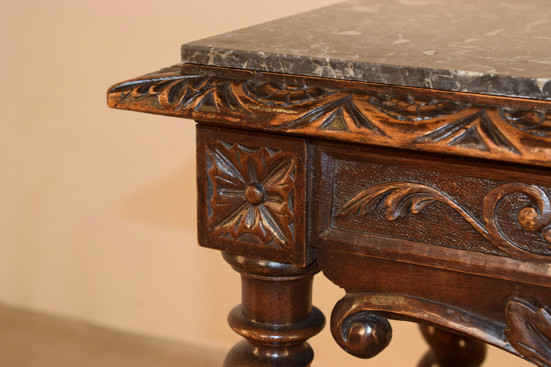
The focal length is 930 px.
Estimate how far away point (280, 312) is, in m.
0.641
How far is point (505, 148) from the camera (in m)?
0.504
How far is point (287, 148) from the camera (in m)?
0.575
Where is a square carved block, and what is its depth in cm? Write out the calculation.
Location: (252, 193)
Opposite edges: (221, 127), (283, 262)
Apparent size = √((283 - 221)² + (262 - 127)²) = 149 px
Physical size ≈ 9.5 cm
Distance from the camera = focal length · physical size / apparent size = 930 · 9.5 / 149 = 59.3 cm
